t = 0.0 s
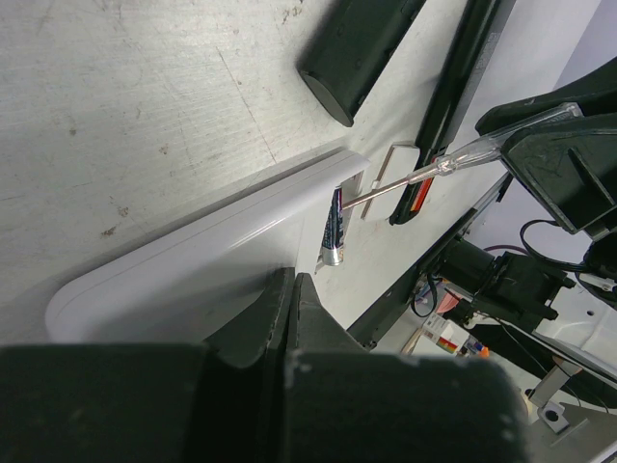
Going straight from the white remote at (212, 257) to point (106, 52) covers 0.06 m.
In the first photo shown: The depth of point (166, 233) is 0.11 m.
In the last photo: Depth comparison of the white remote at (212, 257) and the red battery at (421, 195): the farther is the red battery.
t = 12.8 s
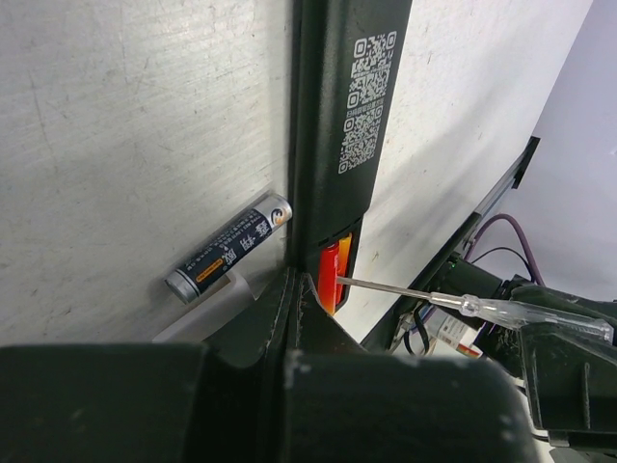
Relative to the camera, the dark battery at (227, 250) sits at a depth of 0.11 m.
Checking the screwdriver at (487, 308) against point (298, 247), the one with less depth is point (298, 247).
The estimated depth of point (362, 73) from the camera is 0.11 m.
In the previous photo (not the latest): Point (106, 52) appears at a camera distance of 0.08 m.
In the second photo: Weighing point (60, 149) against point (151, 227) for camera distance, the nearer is point (60, 149).
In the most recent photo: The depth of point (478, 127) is 0.29 m.
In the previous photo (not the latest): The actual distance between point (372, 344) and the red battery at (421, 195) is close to 0.27 m.
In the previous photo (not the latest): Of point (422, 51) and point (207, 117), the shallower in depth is point (207, 117).
